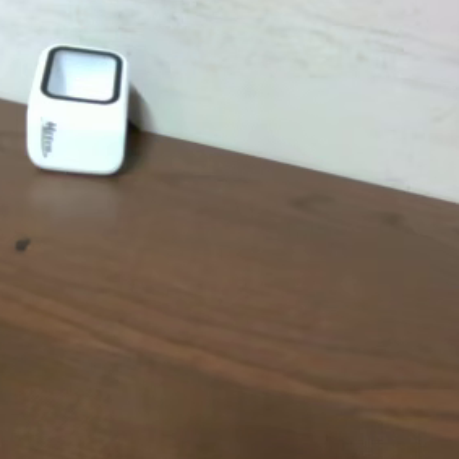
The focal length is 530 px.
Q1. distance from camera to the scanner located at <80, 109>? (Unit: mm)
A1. 467 millimetres

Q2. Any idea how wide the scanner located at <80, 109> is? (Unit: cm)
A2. 8.6 centimetres

